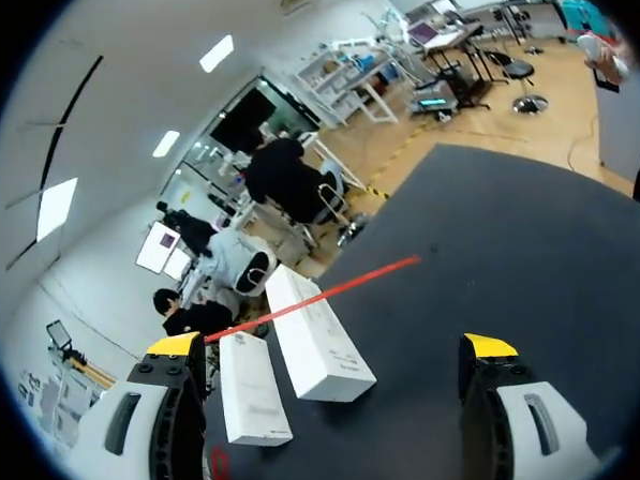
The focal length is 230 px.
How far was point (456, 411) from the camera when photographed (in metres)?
0.18

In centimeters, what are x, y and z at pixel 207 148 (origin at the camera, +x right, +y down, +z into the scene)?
(-289.2, -231.7, 491.7)

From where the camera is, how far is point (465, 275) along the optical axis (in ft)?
0.91

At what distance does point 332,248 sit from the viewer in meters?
1.99

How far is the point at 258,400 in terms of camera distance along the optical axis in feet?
1.14

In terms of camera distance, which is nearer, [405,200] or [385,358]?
[385,358]

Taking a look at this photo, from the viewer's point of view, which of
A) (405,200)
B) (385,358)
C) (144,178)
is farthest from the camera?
(144,178)

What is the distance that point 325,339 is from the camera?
0.31 meters

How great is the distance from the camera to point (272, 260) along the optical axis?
1554 mm

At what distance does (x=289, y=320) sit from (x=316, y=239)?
76.57 inches

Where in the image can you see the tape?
(328, 293)

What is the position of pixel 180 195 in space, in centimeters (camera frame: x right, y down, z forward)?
(-359.1, -113.2, 494.0)

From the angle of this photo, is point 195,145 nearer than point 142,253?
No

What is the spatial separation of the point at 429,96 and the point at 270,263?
220.6cm

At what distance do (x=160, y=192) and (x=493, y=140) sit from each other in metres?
6.50

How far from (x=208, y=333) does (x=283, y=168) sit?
1.31 metres

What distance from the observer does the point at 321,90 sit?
144.25 inches

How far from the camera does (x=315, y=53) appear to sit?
10.988 feet
